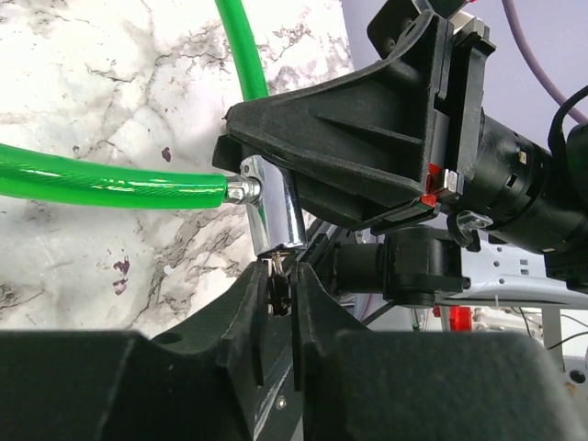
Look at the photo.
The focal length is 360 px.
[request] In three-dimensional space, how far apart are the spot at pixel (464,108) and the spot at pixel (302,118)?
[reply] Approximately 3 inches.
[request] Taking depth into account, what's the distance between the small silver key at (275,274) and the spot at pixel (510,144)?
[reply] Approximately 5 inches.
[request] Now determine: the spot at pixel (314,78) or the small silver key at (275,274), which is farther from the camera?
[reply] The spot at pixel (314,78).
